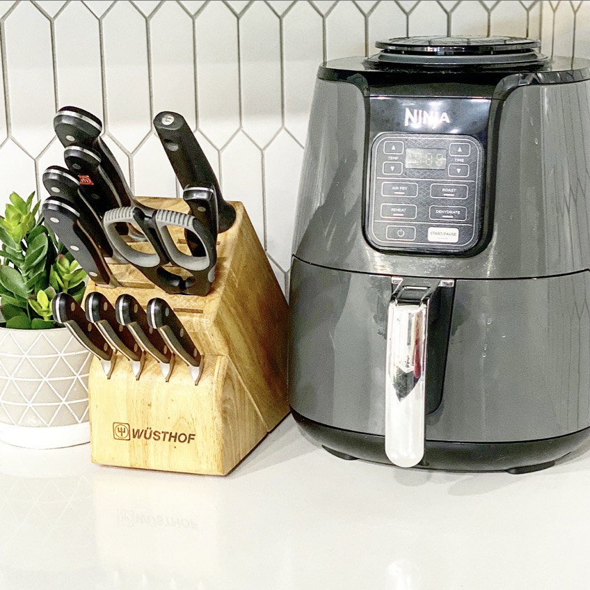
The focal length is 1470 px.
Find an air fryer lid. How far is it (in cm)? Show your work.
Position in the image: (460, 51)
Edges: (371, 58), (545, 58)
Apparent size = 545 - 371 = 174 px
True size ≈ 12.9 cm
Distance from the camera = focal length * true size / apparent size = 1470 * 12.9 / 174 = 109.0 cm
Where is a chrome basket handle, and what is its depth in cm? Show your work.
Position in the image: (405, 375)
Edges: (403, 466), (410, 286)
Apparent size = sqrt((410 - 403)^2 + (466 - 286)^2) = 180 px
True size ≈ 12.8 cm
Distance from the camera = focal length * true size / apparent size = 1470 * 12.8 / 180 = 104.5 cm
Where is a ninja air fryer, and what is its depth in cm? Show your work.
Position in the image: (453, 258)
Edges: (446, 468), (460, 37)
Apparent size = sqrt((460 - 446)^2 + (468 - 37)^2) = 431 px
True size ≈ 32.1 cm
Distance from the camera = focal length * true size / apparent size = 1470 * 32.1 / 431 = 109.5 cm
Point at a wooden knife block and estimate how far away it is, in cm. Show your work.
Position in the image: (225, 376)
Edges: (148, 467), (259, 241)
Apparent size = sqrt((259 - 148)^2 + (467 - 241)^2) = 252 px
True size ≈ 19.9 cm
Distance from the camera = focal length * true size / apparent size = 1470 * 19.9 / 252 = 116.1 cm
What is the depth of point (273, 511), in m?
1.108
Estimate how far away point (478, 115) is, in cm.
106.2
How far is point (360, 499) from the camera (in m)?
1.128
